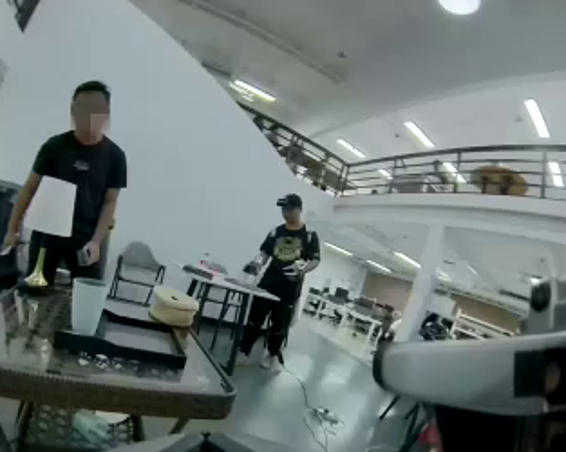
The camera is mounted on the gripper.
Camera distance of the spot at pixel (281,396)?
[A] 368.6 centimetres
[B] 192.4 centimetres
B
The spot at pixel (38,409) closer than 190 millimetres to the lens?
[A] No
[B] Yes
A
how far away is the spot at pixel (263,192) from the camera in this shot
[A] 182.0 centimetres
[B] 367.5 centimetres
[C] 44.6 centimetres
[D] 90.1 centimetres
B
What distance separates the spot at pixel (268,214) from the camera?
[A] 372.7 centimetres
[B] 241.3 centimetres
A
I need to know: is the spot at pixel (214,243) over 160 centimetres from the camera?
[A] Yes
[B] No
A
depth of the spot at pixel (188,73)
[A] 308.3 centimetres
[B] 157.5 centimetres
A
